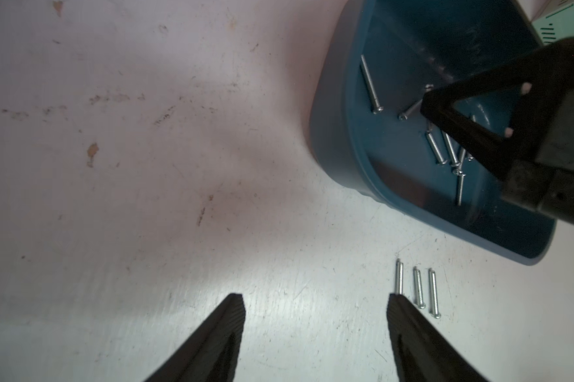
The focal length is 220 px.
Give me the depth of the screw near (436, 314). Answer: Around 21.5 centimeters.
Before grasping the screw near (436, 314), should you move the gripper right? True or false? Answer: True.
